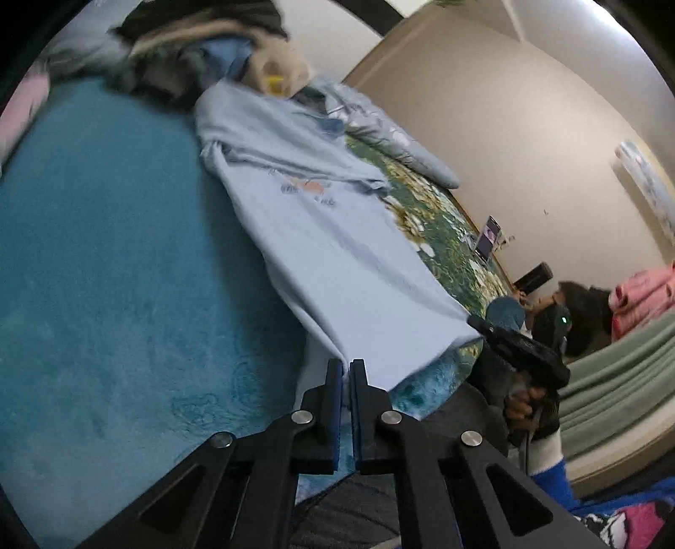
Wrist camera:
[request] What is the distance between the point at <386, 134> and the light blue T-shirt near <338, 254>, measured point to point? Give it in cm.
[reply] 63.0 centimetres or so.
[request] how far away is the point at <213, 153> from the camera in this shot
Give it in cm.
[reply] Around 22.6 centimetres.
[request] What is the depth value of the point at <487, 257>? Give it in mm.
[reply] It's about 726 millimetres away.
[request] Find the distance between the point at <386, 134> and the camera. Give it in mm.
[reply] Around 684 millimetres.
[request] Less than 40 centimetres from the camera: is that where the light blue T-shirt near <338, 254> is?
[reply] yes
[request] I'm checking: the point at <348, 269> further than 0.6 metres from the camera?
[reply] no
